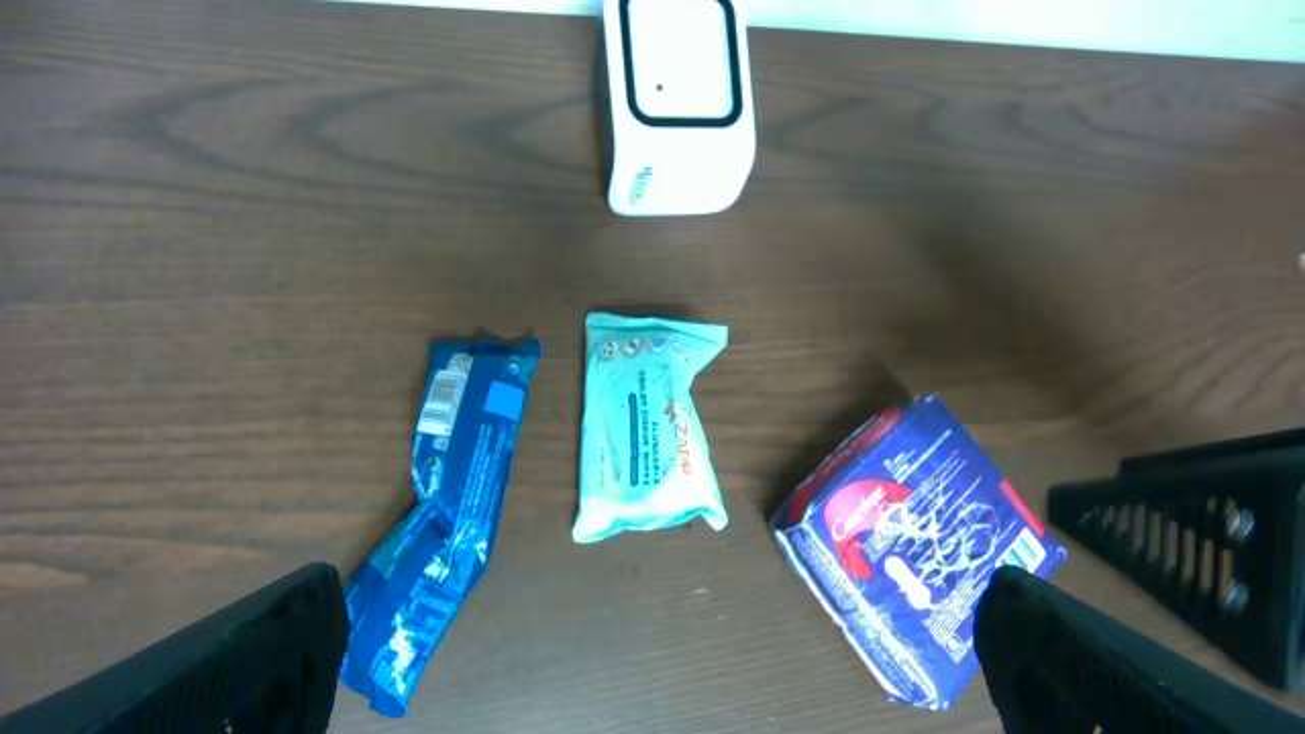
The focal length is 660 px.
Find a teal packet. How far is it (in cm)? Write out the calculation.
Position in the image: (649, 488)
Endpoints: (650, 319), (650, 529)
Size in pixels = 529 − 319 = 210 px
Physical size ≈ 11.7 cm
Distance from the camera = focal length × physical size / size in pixels = 660 × 11.7 / 210 = 36.8 cm
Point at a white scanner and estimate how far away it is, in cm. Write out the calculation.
Position in the image: (673, 39)
Endpoints: (610, 108), (750, 105)
Size in pixels = √((750 − 610)² + (108 − 105)²) = 140 px
Physical size ≈ 8.6 cm
Distance from the camera = focal length × physical size / size in pixels = 660 × 8.6 / 140 = 40.5 cm
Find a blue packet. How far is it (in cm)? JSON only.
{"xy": [410, 584], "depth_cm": 30.6}
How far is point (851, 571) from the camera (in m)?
0.329
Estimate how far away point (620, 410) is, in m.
0.357
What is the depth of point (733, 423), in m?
0.405
